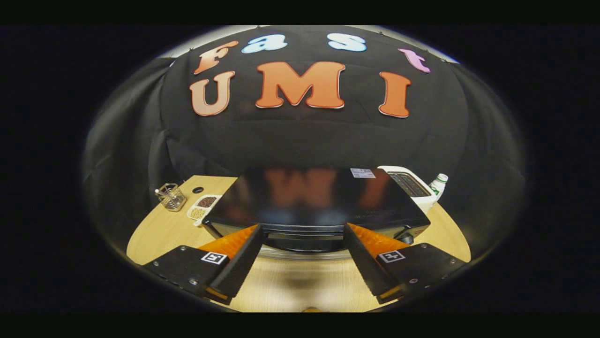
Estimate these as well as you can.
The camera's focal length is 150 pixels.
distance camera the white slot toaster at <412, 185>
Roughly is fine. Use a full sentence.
The z-distance from the camera to the white slot toaster at <412, 185> is 0.39 meters.
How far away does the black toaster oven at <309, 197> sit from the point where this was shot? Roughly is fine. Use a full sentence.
The camera depth at the black toaster oven at <309, 197> is 0.27 meters.
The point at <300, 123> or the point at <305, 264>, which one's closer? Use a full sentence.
Of the point at <305, 264> and the point at <300, 123>, the camera is closer to the point at <305, 264>.
